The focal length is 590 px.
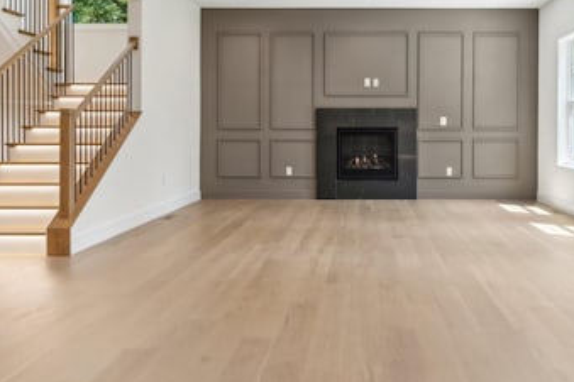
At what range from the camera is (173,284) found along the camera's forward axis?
4.03 metres

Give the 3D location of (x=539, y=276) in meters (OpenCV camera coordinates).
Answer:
(1.76, 0.60, 3.94)

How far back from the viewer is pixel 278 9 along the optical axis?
8.82 m

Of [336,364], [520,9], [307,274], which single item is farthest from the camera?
[520,9]

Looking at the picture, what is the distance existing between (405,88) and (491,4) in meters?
1.75

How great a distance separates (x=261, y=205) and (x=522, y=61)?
4417mm

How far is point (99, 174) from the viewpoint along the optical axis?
574 centimetres

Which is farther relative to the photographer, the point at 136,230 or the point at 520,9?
the point at 520,9

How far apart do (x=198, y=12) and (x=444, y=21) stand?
3.69m

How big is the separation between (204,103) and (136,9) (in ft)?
7.93

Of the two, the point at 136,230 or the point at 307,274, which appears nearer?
the point at 307,274

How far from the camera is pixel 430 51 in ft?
28.0

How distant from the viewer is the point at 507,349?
2.62m

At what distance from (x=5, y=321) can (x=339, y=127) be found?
6.13 metres

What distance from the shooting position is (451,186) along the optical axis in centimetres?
870

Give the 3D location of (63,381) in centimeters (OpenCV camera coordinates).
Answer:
(-86, 74, 250)

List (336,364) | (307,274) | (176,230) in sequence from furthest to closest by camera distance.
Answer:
1. (176,230)
2. (307,274)
3. (336,364)

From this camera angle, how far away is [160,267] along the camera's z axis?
14.9ft

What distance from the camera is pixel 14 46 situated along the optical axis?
22.8 feet

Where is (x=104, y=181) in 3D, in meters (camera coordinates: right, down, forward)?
(-1.70, -0.10, 5.85)

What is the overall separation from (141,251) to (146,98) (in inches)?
92.5

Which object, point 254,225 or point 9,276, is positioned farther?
point 254,225

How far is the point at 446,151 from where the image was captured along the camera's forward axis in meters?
8.66
